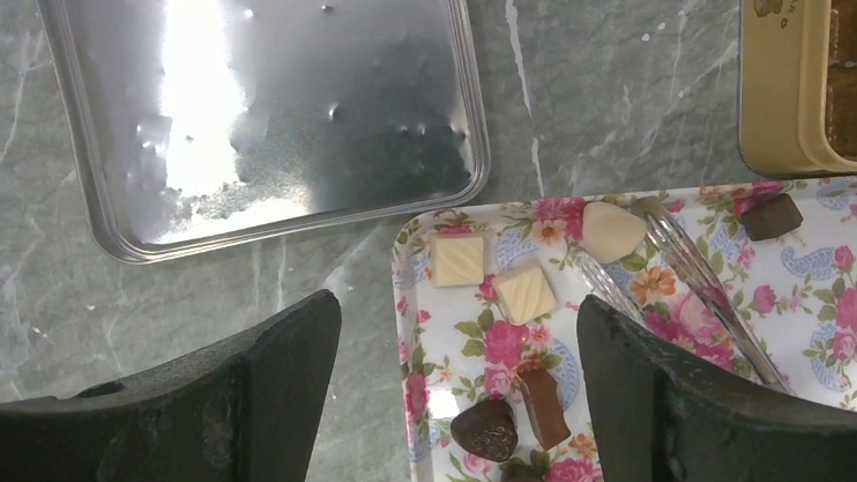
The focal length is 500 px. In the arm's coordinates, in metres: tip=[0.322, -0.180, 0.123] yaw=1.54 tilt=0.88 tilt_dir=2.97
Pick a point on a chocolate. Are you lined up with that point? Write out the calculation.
Chocolate: pixel (526, 291)
Going straight down, the gripper lands at: (432, 273)
Error right in the picture: about 0.046 m
Error up in the picture: about -0.010 m
Picture right, in the arm's axes = (cos(yaw), sin(yaw)) = (cos(1.54), sin(1.54)) = (0.031, 1.000)
Picture up, in the arm's axes = (-sin(yaw), cos(yaw)) = (-1.000, 0.031)
Move = error right * picture right + error up * picture up = 0.046 * (0.031, 1.000) + (-0.010) * (-1.000, 0.031) = (0.011, 0.046) m
Target = tip + move = (0.322, -0.180) + (0.011, 0.046) = (0.333, -0.134) m
Length of the move = sqrt(0.011^2 + 0.046^2) = 0.047 m
Lined up (within 0.02 m)? 0.047 >= 0.02, so no
